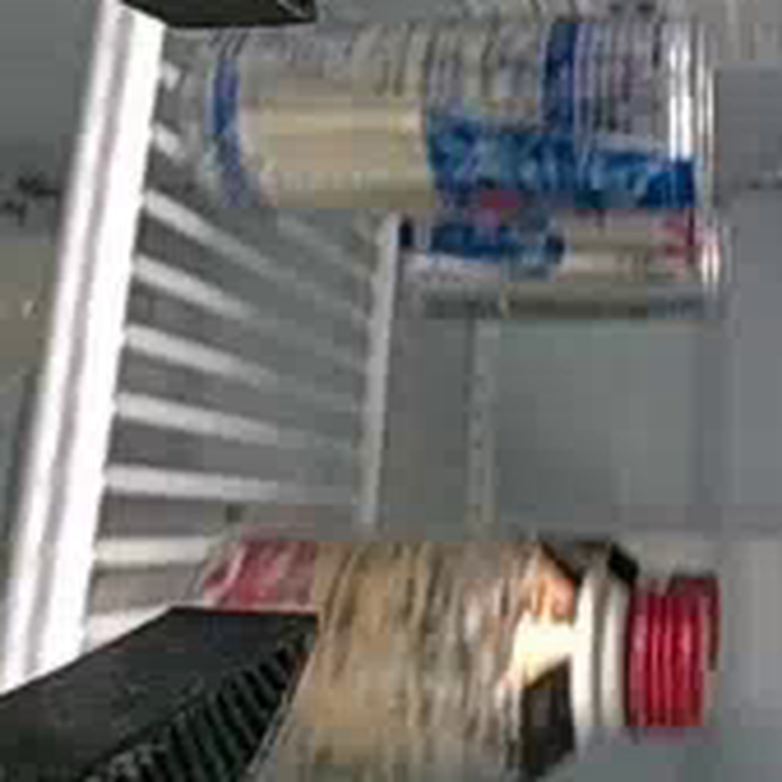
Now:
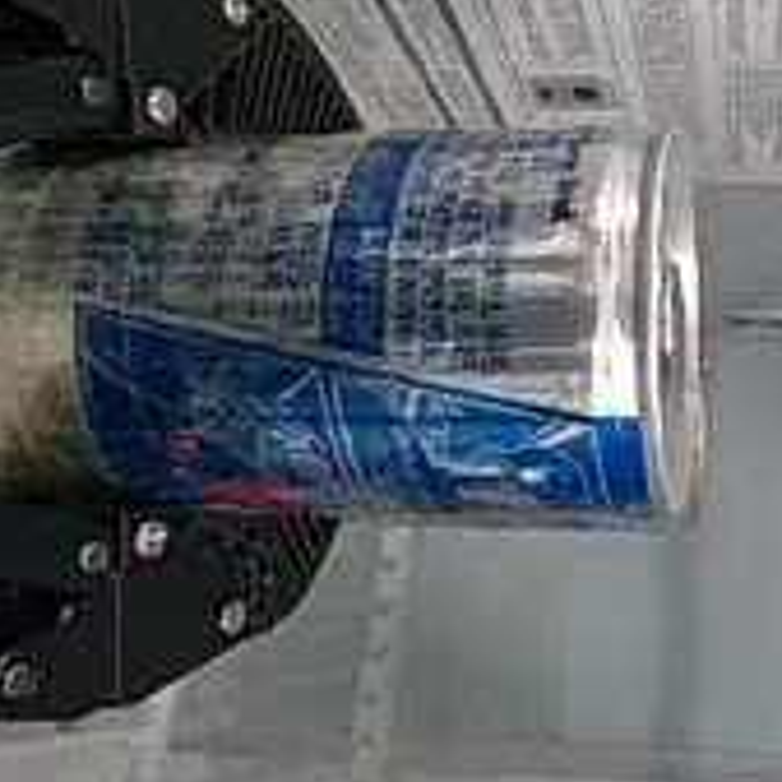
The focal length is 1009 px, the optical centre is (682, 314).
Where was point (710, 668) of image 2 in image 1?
[733, 450]
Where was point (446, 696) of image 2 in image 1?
[532, 477]
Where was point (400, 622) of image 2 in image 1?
[494, 423]
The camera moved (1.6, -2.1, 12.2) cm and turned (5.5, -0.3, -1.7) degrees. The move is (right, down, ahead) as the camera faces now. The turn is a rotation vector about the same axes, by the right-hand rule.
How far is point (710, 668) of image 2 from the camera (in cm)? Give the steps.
Match in image 1: (733, 450)
Lens distortion: small
Corrected for the turn = (733, 450) rotated by (-5.5, 0.3, 1.7) degrees = (734, 552)
Disparity in y = 552 - 668 = -116 px
Pixels from centre = 552 - 314 = 238 px
Depth = (focal length · move down - pixels from centre · move ahead) / disparity = (1009 · (-2.1) - 238 · 12.2) / (-116) = (-2118.9 - 2903.6) / (-116) = -5022.5 / (-116) = 43.3 cm
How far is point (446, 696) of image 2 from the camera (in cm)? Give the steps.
Match in image 1: (532, 477)
Lens distortion: small
Corrected for the turn = (532, 477) rotated by (-5.5, 0.3, 1.7) degrees = (528, 574)
Disparity in y = 574 - 696 = -122 px
Pixels from centre = 574 - 314 = 260 px
Depth = (focal length · move down - pixels from centre · move ahead) / disparity = (1009 · (-2.1) - 260 · 12.2) / (-122) = (-2118.9 - 3172) / (-122) = -5290.9 / (-122) = 43.4 cm
